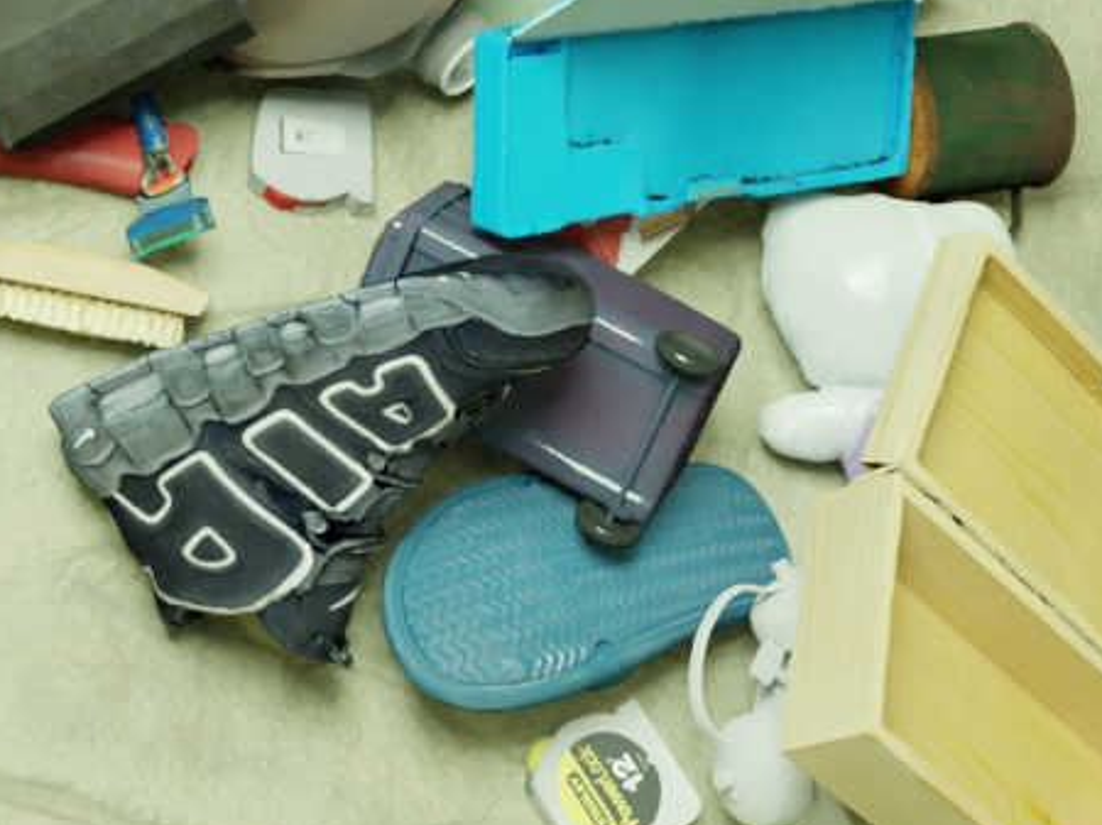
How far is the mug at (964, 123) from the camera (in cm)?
112.6
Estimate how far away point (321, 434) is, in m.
0.89
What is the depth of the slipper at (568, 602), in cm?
100.3
